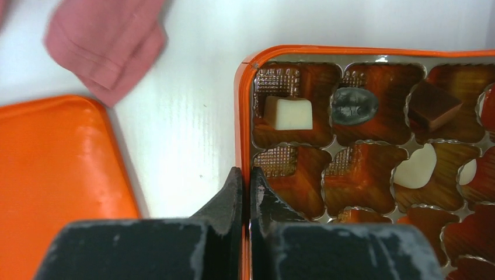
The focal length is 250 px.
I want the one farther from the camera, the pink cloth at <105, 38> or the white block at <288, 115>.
The pink cloth
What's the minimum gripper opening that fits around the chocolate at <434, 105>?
28 mm
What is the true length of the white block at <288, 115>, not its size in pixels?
29 mm
